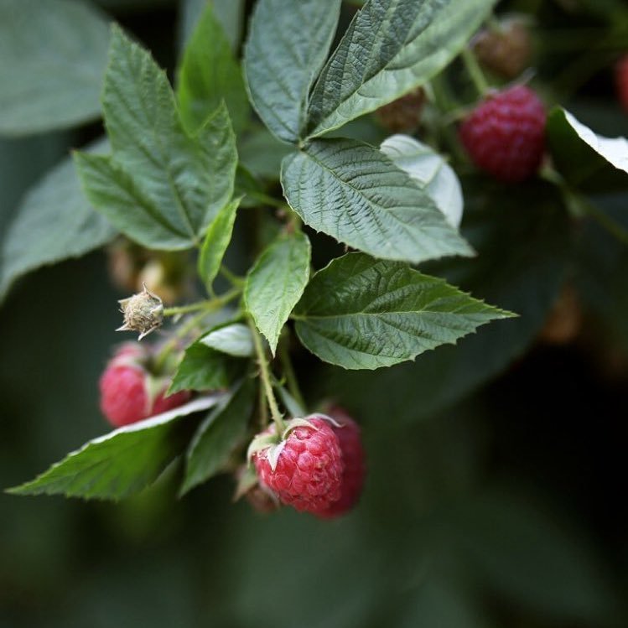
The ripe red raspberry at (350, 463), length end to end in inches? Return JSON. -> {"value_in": 0.8}
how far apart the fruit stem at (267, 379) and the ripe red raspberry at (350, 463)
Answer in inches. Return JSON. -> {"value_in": 1.2}
